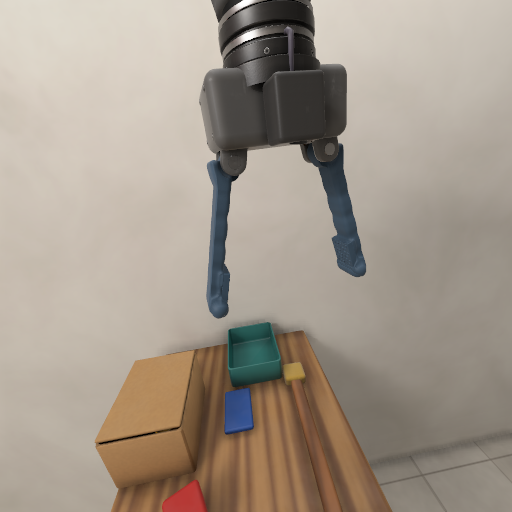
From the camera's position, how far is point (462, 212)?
679 mm

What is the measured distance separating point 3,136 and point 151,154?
0.301 metres

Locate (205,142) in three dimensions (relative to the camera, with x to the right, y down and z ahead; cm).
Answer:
(-11.8, -26.5, 54.7)

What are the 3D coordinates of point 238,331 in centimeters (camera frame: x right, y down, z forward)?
(-5.3, 22.7, 70.5)

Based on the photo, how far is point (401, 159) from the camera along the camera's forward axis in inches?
24.05

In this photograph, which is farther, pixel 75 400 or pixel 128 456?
pixel 75 400

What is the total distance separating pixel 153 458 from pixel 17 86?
75.7 cm

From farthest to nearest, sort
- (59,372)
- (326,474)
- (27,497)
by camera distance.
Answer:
(27,497), (59,372), (326,474)

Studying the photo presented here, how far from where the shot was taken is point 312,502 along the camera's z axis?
1.185ft

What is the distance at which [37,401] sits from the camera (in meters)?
0.720

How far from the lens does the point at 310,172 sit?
0.595m

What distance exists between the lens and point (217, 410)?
524 millimetres

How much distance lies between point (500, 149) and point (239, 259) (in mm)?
765

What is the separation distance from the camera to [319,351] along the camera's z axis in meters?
0.782

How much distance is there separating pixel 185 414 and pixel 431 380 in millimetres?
942

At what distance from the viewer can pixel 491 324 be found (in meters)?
0.831

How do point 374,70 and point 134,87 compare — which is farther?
point 374,70

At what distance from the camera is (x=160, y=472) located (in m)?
0.406

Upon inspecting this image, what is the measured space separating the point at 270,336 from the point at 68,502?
1.015m

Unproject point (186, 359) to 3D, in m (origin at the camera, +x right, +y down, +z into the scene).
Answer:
(-0.153, 0.228, 0.517)

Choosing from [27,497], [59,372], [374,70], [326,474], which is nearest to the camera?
[326,474]

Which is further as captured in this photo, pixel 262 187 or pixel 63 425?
pixel 63 425

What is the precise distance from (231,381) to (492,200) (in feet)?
2.895
